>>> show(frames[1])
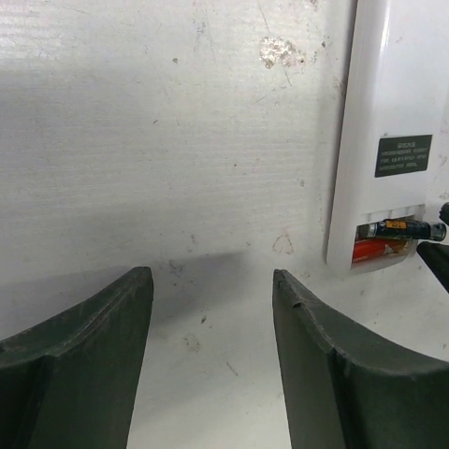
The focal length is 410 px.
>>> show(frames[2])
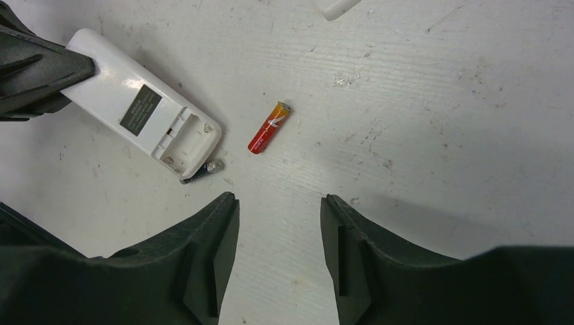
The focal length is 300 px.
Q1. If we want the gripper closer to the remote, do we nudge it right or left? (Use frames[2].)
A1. Left.

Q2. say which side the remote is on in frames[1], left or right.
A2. Right.

